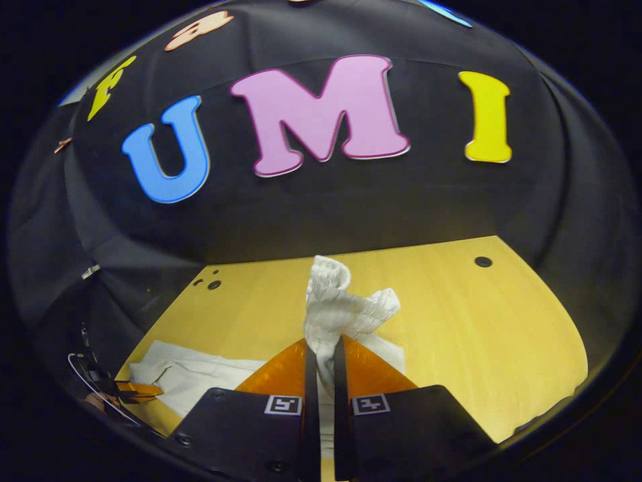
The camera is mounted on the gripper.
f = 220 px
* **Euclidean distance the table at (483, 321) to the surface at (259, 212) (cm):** 64.7
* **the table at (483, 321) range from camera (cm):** 31.9
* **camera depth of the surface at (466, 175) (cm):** 46.7
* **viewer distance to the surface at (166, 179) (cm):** 49.4
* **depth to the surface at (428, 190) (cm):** 51.6
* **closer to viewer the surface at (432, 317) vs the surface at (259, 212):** surface at (432, 317)
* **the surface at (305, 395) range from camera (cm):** 6.9
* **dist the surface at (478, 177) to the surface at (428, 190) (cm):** 17.2
